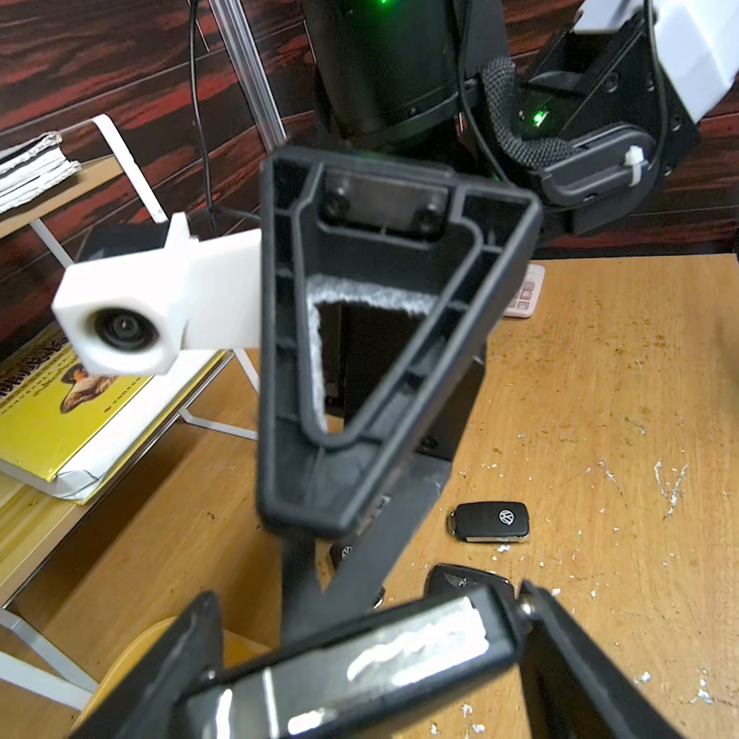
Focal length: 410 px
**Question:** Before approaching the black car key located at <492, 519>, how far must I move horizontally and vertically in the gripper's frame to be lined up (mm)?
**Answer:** Move the gripper 116 mm right and 186 mm down.

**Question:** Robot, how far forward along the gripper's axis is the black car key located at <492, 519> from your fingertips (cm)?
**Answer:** 21.1 cm in the pointing direction.

